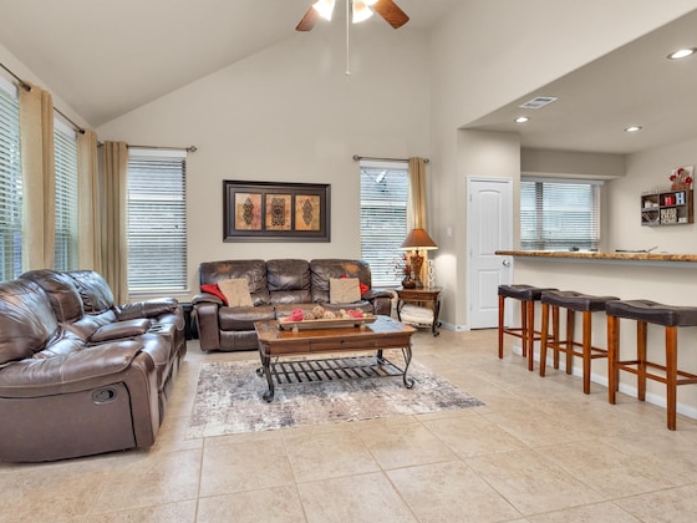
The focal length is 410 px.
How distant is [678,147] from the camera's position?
637 cm

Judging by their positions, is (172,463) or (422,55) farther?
(422,55)

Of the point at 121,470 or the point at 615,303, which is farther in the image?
the point at 615,303

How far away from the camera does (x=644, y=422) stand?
8.93 ft

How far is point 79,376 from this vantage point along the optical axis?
202 cm

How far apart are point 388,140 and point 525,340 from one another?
3.42 meters

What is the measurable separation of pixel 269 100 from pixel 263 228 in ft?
5.78

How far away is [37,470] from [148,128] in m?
4.27

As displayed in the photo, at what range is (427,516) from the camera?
1.76m

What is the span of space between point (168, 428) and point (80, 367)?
77cm

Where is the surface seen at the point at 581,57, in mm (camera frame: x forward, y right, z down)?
(3541, 1960, -1716)

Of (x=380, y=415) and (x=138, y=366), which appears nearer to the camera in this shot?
(x=138, y=366)

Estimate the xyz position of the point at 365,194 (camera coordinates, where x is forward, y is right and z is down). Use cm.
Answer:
(605, 24, -98)

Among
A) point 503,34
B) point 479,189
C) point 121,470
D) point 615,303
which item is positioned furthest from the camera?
point 479,189

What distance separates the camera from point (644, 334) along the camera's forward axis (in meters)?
2.99

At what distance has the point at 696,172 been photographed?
20.1ft

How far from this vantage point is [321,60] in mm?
5768

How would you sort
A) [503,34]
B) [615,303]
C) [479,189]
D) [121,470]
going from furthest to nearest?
1. [479,189]
2. [503,34]
3. [615,303]
4. [121,470]

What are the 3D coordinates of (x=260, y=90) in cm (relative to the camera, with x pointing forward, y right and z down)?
(554, -120, -233)

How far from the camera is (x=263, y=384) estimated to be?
3.38 m

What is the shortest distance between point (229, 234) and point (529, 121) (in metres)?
4.03

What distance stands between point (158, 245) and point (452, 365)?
3.91 meters

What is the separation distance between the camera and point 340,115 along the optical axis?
230 inches
